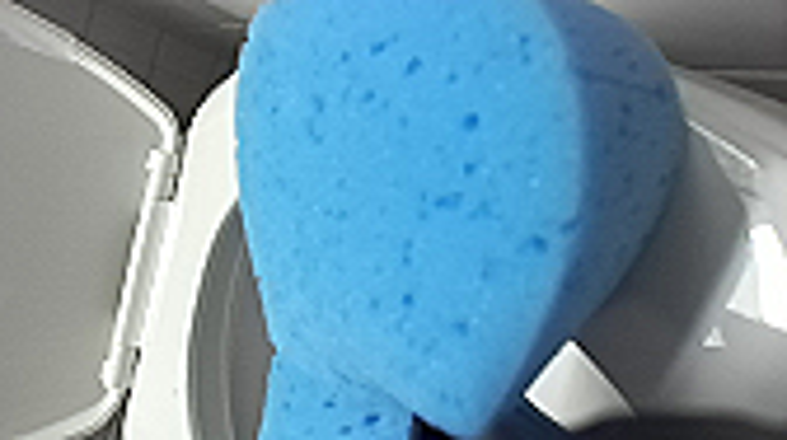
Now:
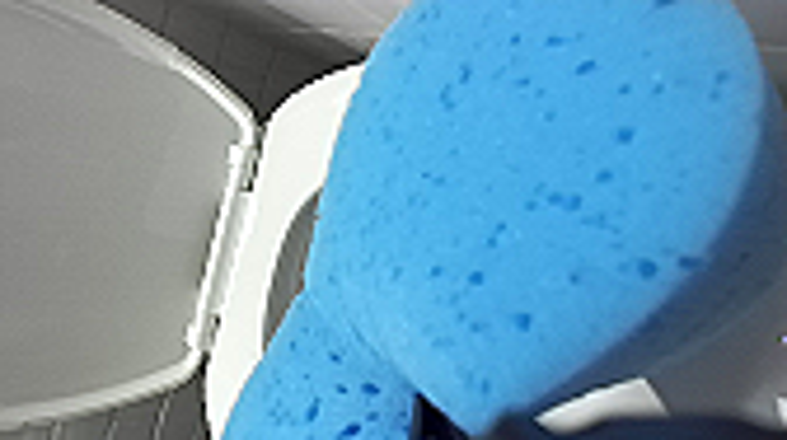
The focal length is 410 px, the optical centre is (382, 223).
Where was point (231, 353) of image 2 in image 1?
[153, 391]
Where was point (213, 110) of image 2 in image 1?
[126, 110]
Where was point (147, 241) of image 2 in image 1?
[48, 263]
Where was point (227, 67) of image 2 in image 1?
[164, 77]
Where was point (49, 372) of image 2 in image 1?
out of view
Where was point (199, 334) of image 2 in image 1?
[116, 370]
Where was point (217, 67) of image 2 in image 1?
[153, 77]
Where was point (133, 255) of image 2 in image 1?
[30, 281]
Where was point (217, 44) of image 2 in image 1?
[152, 52]
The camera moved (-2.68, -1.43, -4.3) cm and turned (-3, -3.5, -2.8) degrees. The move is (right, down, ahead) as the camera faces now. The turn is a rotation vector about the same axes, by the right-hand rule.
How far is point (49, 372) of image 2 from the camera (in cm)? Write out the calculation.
In image 1: out of view, so can't triangulate
Depth by eye ≈ 36.0 cm
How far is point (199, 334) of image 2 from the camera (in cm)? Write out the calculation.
In image 1: (116, 370)
Lens distortion: small
Without the rotation = (116, 370) rotated by (3, 3.5, 2.8) degrees = (148, 330)
Shift in x = 148 − 199 = -51 px
Pixels from centre = 148 − 382 = -234 px
Depth = (focal length × move right − pixels from centre × move ahead) ÷ shift = (410 × (-2.68) − (-234) × (-4.3)) ÷ (-51) = (-1098.8 − 1006.2) ÷ (-51) = -2105 ÷ (-51) = 41.3 cm
